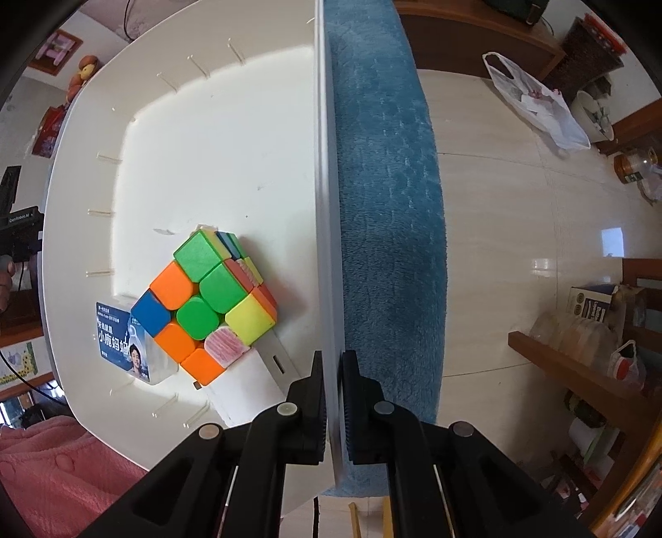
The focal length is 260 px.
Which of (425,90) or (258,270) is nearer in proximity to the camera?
(258,270)

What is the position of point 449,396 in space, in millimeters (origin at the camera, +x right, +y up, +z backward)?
(425, -382, -819)

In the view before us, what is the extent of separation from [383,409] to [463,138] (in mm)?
997

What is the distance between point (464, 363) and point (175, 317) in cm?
91.1

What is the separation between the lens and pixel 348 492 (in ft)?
0.557

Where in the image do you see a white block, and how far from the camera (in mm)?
(252,381), 138 mm

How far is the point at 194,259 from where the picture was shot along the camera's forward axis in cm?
10.2

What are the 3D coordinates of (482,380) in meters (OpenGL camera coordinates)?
(0.552, -0.328, -0.798)

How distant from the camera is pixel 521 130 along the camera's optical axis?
674 mm

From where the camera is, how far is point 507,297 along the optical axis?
0.761 meters

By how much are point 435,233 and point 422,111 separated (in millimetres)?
91

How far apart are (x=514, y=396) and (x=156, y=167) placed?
3.964ft

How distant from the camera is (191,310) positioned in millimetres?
107

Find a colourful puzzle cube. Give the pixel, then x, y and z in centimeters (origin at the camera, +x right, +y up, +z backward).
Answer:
[206,306], at (-5.9, -0.6, -10.7)

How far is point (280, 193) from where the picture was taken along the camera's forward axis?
0.154 meters

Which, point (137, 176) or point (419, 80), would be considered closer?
point (419, 80)

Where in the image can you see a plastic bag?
(534, 99)

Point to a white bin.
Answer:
[323, 206]

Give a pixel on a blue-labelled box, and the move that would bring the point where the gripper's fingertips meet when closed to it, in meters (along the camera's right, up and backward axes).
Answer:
(120, 335), offset (-0.174, 0.002, -0.020)

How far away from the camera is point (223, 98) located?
0.151m

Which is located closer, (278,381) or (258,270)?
(278,381)

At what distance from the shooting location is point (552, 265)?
72.1cm
